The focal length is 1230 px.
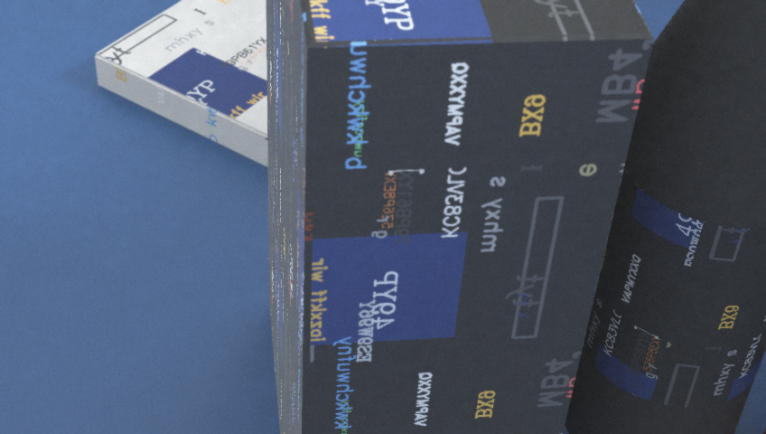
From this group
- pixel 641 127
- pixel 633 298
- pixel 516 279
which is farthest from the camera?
pixel 633 298

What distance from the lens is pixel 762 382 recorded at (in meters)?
0.45

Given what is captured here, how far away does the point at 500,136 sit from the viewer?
24.0cm

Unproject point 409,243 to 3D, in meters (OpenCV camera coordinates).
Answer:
(0.006, 0.006, 0.256)

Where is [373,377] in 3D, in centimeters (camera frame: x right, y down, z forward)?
(-0.2, 3.7, 28.2)

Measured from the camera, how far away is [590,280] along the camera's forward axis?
0.27 meters

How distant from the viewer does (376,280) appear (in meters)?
0.26

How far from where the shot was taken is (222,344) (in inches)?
17.72

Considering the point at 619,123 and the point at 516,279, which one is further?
the point at 516,279

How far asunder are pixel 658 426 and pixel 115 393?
18.5 centimetres

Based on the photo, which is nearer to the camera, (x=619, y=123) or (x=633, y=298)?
(x=619, y=123)

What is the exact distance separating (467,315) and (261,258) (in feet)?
0.73

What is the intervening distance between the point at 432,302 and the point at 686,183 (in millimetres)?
101

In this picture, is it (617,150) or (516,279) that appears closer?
(617,150)

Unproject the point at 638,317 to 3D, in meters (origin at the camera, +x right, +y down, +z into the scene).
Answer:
(0.077, 0.030, 0.370)

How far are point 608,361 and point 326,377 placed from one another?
0.14 m

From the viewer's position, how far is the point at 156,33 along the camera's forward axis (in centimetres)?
57.2

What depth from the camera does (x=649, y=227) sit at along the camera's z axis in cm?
35.0

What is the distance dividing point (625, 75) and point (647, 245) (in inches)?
5.05

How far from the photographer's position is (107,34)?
59.9 centimetres

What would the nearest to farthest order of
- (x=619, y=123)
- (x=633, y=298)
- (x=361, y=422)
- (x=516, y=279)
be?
(x=619, y=123)
(x=516, y=279)
(x=361, y=422)
(x=633, y=298)

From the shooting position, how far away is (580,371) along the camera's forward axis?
0.41 meters

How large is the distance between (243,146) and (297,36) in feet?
0.95
